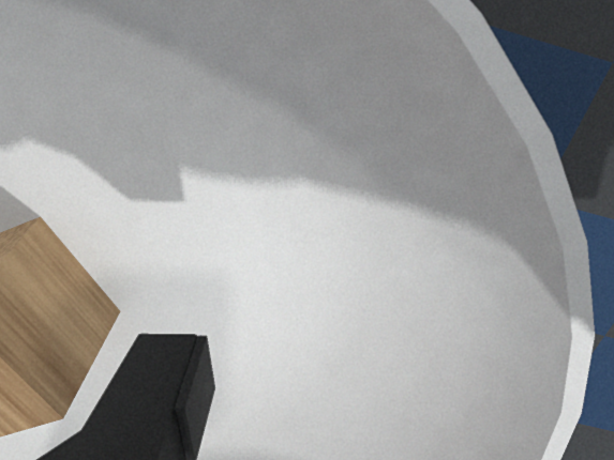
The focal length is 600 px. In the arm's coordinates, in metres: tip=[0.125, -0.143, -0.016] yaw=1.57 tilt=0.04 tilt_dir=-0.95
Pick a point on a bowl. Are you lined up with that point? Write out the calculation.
Bowl: at (278, 167)
Going straight down, the gripper lands at: (416, 284)
Gap right in the picture ≈ -0.026 m
Gap up in the picture ≈ 0.019 m
Picture right, in the arm's axes = (cos(yaw), sin(yaw)) = (cos(1.57), sin(1.57)) = (0.001, 1.000)
Picture up, in the arm's axes = (-sin(yaw), cos(yaw)) = (-1.000, 0.001)
Move = gap right × picture right + gap up × picture up = -0.026 × (0.001, 1.000) + 0.019 × (-1.000, 0.001) = (-0.019, -0.026) m
Goal = tip + move = (0.125, -0.143) + (-0.019, -0.026) = (0.106, -0.169) m
Length of the move = √((-0.019)² + (-0.026)²) = 0.032 m
Lined up (within 0.02 m)? 0.032 ≥ 0.02, so no
